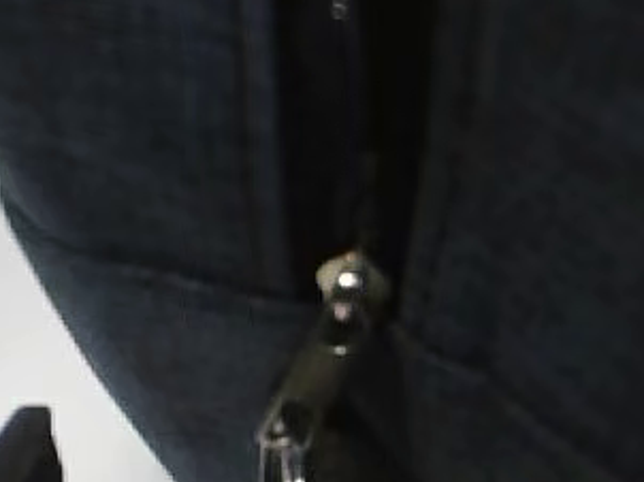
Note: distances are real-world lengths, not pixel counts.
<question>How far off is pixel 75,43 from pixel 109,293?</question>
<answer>3.6 cm</answer>
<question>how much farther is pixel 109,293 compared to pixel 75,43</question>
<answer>2.9 cm</answer>
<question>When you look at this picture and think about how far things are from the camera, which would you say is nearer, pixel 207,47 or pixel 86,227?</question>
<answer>pixel 207,47</answer>
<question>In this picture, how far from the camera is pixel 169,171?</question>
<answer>9.6 cm</answer>
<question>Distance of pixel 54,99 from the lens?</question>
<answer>9.1 cm</answer>
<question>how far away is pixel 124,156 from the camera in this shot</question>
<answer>9.5 cm</answer>
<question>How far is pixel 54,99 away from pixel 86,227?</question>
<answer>1.8 cm</answer>
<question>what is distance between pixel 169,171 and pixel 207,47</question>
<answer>1.5 cm</answer>
